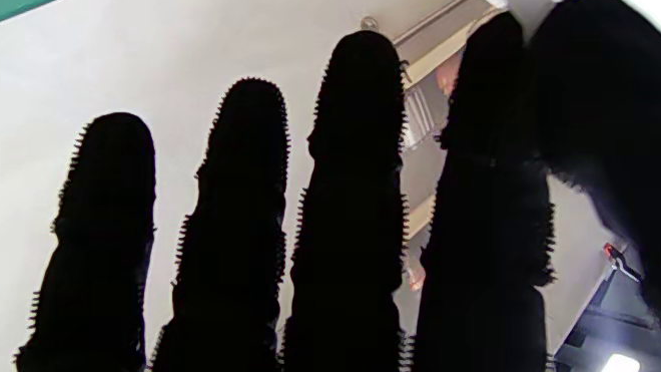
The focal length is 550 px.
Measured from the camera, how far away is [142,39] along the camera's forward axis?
62.1cm

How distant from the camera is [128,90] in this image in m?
0.619

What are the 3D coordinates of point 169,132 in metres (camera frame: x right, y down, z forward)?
(-0.193, -0.065, 0.651)

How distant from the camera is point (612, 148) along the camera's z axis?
68 mm

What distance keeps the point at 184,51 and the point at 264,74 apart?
0.357ft

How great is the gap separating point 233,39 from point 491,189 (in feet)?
2.034

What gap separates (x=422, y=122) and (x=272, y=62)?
270 millimetres

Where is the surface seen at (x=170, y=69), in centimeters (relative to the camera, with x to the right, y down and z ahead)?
(-19.1, -13.9, 64.2)

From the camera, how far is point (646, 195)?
0.208ft

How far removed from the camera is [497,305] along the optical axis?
10.2 centimetres

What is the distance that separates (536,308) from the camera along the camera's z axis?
0.342 feet

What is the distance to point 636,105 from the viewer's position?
6.8 centimetres

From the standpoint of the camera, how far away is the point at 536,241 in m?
0.107

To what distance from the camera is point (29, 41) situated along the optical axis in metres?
0.555

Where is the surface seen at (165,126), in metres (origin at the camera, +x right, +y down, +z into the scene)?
(-0.196, -0.072, 0.647)

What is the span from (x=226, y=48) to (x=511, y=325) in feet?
2.065

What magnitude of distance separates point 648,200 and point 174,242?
0.650 meters
